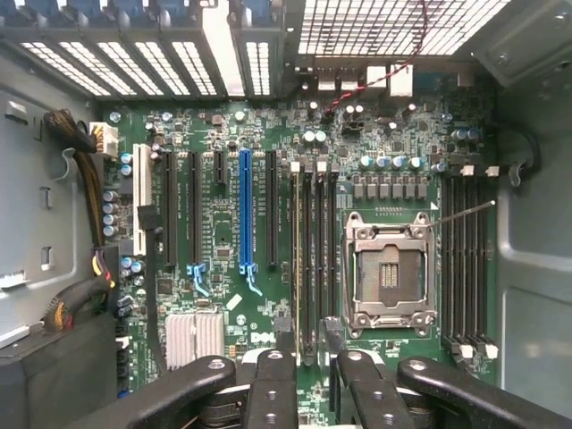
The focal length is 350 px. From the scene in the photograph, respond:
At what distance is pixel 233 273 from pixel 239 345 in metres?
0.06

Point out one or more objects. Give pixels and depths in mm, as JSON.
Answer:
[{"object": "green motherboard", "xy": [222, 179], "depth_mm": 276}]

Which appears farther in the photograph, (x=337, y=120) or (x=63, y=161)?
(x=337, y=120)

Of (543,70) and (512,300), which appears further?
(512,300)

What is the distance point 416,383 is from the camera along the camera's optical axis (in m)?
0.09

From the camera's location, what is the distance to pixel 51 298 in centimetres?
22.7

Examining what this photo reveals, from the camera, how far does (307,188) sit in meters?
0.28

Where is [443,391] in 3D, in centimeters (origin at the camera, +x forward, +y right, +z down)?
(8.9, 4.1, 4.4)

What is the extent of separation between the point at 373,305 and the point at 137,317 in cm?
19.1

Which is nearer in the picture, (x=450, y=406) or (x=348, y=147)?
(x=450, y=406)

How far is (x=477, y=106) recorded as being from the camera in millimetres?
291

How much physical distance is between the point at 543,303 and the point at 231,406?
247mm

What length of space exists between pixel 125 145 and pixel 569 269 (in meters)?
0.33

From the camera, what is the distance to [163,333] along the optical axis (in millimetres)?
284

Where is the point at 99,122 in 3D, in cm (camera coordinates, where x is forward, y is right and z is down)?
(26.0, -13.8, -7.2)

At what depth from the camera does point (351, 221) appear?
28.7 cm

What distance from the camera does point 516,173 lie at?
0.27 m

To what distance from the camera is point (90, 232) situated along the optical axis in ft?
0.90
